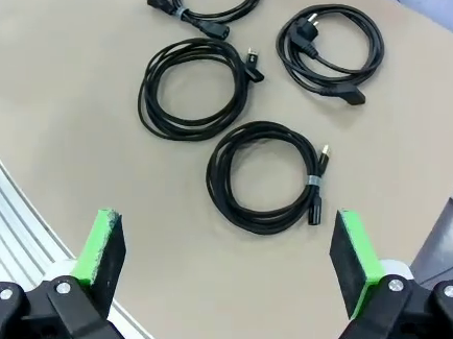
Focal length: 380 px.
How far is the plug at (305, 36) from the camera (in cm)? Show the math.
Physical size ~ 3.7 cm
Endpoints: (289, 36), (315, 36)
Size in pixels = 315 - 289 = 26 px
Depth = focal length * physical size / size in pixels = 380 * 3.7 / 26 = 54.1 cm
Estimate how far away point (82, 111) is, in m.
0.539
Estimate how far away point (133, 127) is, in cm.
51.2
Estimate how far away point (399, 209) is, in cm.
40.9
